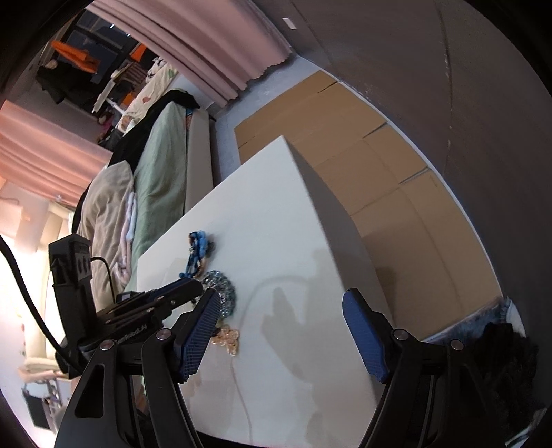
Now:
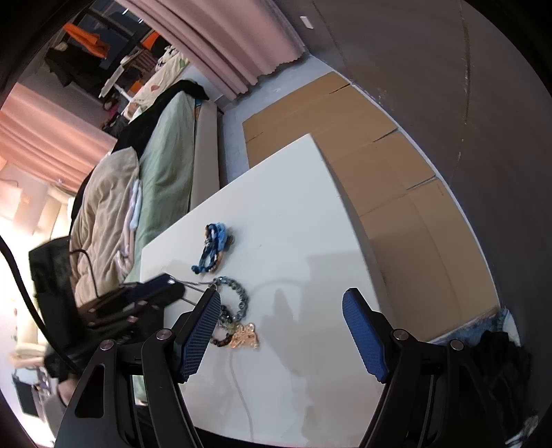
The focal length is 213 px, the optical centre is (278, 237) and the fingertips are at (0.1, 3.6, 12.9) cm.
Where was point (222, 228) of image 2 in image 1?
[202, 235]
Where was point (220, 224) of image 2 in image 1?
[201, 232]
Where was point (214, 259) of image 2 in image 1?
[198, 265]
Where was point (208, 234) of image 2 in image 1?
[192, 242]
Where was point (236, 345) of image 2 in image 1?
[227, 347]
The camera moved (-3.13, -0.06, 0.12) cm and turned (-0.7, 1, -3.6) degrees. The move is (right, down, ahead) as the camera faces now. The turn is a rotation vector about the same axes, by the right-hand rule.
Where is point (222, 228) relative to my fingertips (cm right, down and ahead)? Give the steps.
In image 1: (202, 235)
Lens distortion: too large to triangulate
Depth ~ 26.4 cm
Right of the camera ~ -7.2 cm
Down from the camera ~ -1.1 cm
From the fingertips = (right, down, depth) - fingertips = (-7.2, -1.1, 26.4) - (0.1, 3.6, 12.9) = (-7.3, -4.7, 13.5) cm
Would closing now pinch that exact spot? no
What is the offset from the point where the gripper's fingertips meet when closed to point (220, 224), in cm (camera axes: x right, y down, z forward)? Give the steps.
In image 1: (201, 232)
Lens distortion: too large to triangulate
Depth ~ 26.5 cm
Right of the camera ~ -7.4 cm
Down from the camera ~ -1.6 cm
From the fingertips = (right, down, depth) - fingertips = (-7.4, -1.6, 26.5) - (0.1, 3.6, 12.9) = (-7.5, -5.2, 13.6) cm
Would closing now pinch that exact spot? no
